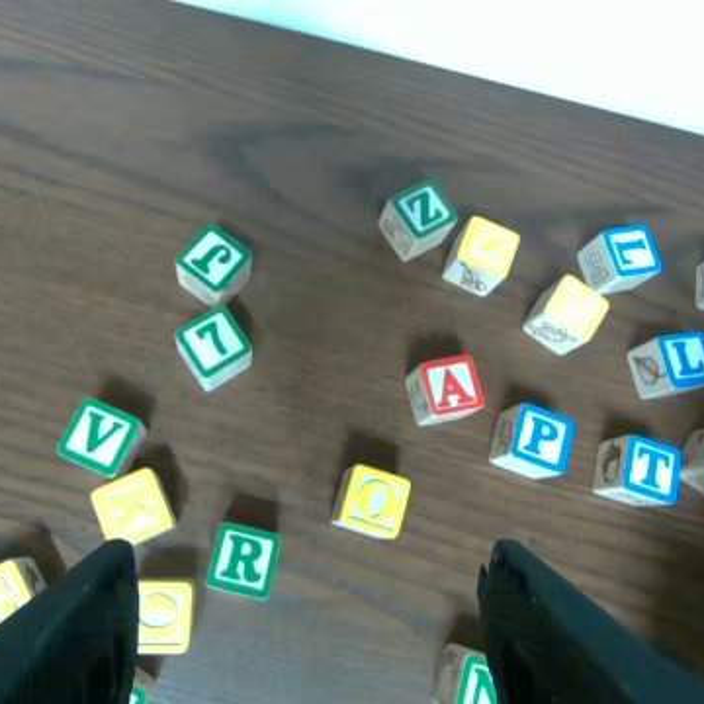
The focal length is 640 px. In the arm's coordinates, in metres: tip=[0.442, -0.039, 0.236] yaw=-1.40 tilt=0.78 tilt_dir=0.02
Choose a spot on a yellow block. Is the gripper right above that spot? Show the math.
Yellow block: pixel (130, 501)
Where the gripper would land: (239, 563)
Gap right in the picture ≈ -0.052 m
Gap up in the picture ≈ 0.028 m
Picture right, in the arm's axes = (cos(yaw), sin(yaw)) = (cos(-1.40), sin(-1.40)) = (0.170, -0.985)
Picture up, in the arm's axes = (-sin(yaw), cos(yaw)) = (0.985, 0.170)
Move = gap right × picture right + gap up × picture up = -0.052 × (0.170, -0.985) + 0.028 × (0.985, 0.170) = (0.019, 0.056) m
Goal = tip + move = (0.442, -0.039) + (0.019, 0.056) = (0.461, 0.017) m
Distance to move = √(0.019² + 0.056²) = 0.059 m
Lined up (within 0.02 m)? 0.059 ≥ 0.02, so no
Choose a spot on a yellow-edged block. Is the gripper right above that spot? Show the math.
Yellow-edged block: pixel (372, 499)
Where the gripper would land: (239, 563)
Gap right in the picture ≈ 0.064 m
Gap up in the picture ≈ 0.031 m
Picture right, in the arm's axes = (cos(yaw), sin(yaw)) = (cos(-1.40), sin(-1.40)) = (0.170, -0.985)
Picture up, in the arm's axes = (-sin(yaw), cos(yaw)) = (0.985, 0.170)
Move = gap right × picture right + gap up × picture up = 0.064 × (0.170, -0.985) + 0.031 × (0.985, 0.170) = (0.041, -0.058) m
Goal = tip + move = (0.442, -0.039) + (0.041, -0.058) = (0.483, -0.097) m
Distance to move = √(0.041² + (-0.058)²) = 0.071 m
Lined up (within 0.02 m)? 0.071 ≥ 0.02, so no
